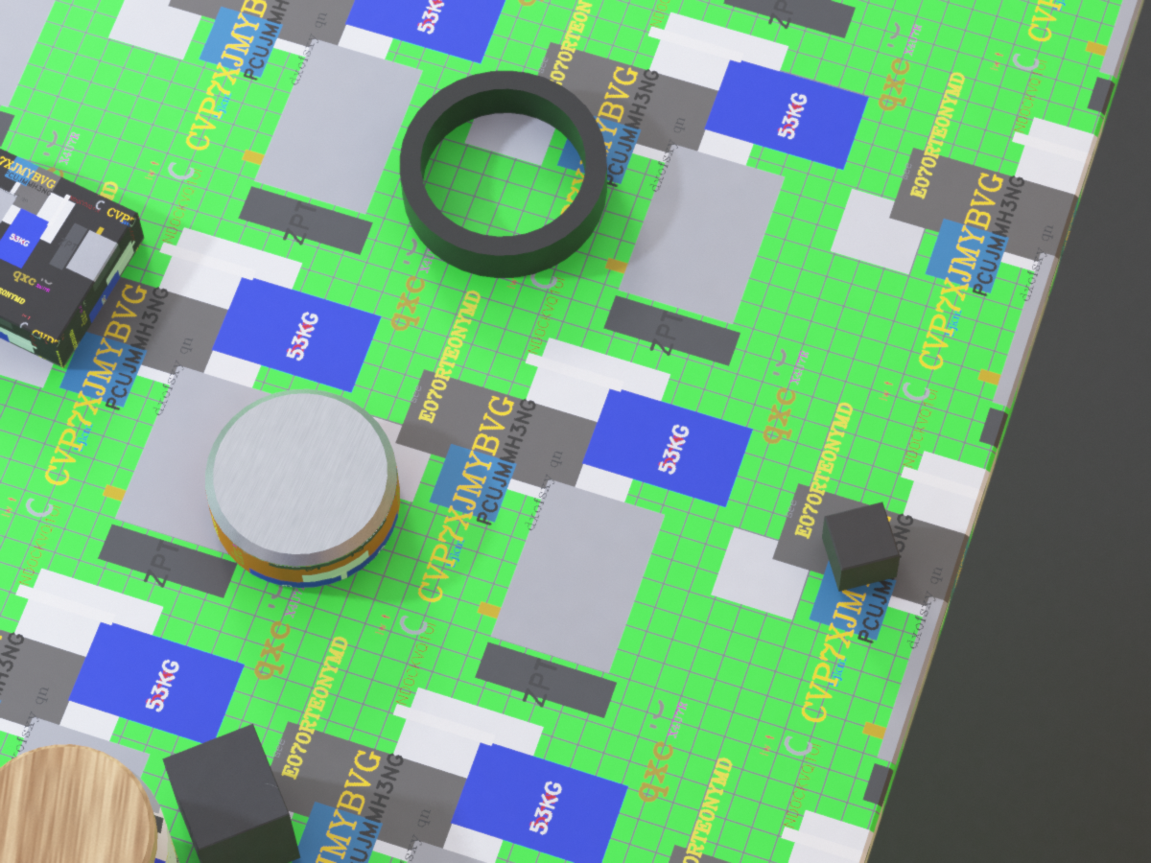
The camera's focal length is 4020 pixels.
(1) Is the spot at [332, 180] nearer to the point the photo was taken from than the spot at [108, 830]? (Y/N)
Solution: N
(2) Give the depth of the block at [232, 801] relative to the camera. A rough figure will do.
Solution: About 6 feet.
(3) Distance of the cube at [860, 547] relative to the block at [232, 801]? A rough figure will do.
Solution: Close to 1 foot.
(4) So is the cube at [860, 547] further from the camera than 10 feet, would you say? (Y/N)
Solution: N
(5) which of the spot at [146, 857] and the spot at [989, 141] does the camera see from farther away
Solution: The spot at [989, 141], I'd say.
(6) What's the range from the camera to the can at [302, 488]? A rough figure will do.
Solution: About 6 feet.
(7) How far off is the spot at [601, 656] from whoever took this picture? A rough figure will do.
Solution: It's about 6 feet away.
